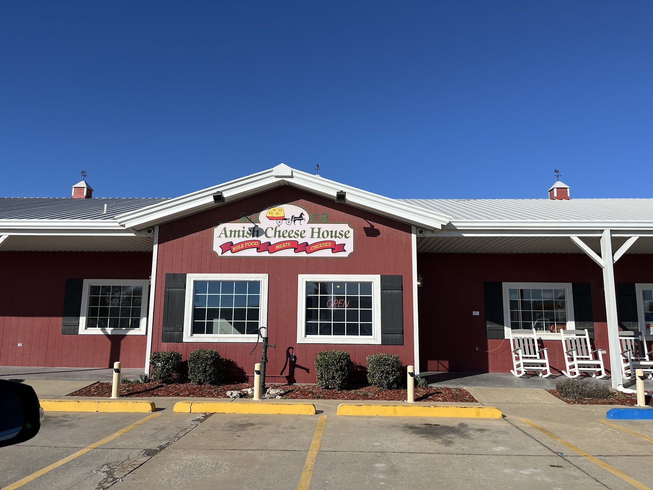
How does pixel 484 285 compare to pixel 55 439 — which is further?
pixel 484 285

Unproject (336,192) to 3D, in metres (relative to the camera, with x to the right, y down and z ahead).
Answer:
(0.23, -1.14, 10.05)

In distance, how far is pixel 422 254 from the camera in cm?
1248

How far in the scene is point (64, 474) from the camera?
15.8 feet

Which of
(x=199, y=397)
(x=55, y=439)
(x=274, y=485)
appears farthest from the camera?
(x=199, y=397)

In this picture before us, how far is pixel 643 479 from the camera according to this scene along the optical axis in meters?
4.77

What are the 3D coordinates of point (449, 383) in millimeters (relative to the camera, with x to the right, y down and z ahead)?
(2738, 3080, 10227)

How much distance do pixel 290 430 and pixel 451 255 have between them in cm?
742

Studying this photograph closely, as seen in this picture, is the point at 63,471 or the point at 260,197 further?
the point at 260,197

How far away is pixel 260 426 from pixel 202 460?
1.58 m

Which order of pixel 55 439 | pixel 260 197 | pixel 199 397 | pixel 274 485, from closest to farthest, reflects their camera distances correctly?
1. pixel 274 485
2. pixel 55 439
3. pixel 199 397
4. pixel 260 197

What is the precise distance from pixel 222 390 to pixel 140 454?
3706 millimetres

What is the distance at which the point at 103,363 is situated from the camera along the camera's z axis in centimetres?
1215

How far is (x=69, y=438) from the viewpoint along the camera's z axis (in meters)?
6.12

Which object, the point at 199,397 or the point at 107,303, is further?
the point at 107,303

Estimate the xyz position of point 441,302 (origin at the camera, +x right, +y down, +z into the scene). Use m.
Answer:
(3.08, 1.53, 12.23)

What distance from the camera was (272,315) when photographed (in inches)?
396

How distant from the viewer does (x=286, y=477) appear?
480cm

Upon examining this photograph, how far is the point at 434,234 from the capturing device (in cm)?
1026

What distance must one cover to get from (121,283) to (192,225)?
353 cm

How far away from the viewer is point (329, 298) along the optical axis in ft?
33.4

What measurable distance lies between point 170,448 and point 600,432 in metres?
5.96

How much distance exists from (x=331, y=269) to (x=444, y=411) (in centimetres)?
390
